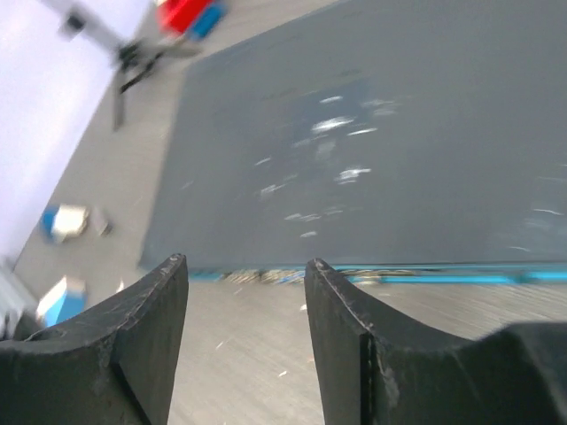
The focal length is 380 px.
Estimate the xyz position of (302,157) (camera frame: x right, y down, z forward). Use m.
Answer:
(0.017, -0.051, 0.358)

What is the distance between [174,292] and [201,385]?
295mm

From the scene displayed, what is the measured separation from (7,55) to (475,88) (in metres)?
0.745

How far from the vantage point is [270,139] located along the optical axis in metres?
0.386

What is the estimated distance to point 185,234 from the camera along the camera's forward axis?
0.402m

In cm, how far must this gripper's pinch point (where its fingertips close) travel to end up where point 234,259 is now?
21.0

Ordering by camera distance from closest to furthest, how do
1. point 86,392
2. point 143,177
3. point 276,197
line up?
point 86,392, point 276,197, point 143,177

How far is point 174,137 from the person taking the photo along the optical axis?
1.551 feet

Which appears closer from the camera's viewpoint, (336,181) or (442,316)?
(442,316)

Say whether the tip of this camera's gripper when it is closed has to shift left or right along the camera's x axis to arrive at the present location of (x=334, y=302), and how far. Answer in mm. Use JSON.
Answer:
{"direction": "right", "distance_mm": 28}

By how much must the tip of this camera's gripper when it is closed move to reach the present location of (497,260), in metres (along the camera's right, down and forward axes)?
(0.148, 0.010, 0.100)

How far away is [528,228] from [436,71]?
0.479 ft

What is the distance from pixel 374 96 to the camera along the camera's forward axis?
34.1cm

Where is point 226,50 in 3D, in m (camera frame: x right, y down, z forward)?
(-0.072, -0.203, 0.478)

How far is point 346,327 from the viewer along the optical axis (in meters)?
0.087

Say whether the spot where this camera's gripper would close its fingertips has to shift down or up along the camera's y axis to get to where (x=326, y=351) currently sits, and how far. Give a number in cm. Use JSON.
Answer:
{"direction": "down", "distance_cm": 2.0}

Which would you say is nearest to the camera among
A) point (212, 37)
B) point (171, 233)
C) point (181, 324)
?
point (181, 324)

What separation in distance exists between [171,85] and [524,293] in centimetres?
54.0

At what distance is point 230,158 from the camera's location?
408mm

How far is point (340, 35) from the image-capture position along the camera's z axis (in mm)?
387

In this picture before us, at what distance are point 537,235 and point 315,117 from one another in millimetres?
204

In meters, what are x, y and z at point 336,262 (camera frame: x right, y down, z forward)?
(0.041, 0.039, 0.304)

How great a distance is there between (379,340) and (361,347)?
10mm

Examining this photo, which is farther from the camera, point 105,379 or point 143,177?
point 143,177

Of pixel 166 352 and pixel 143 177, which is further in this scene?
pixel 143 177

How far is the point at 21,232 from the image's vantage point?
2.398 feet

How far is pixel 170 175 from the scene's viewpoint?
1.481ft
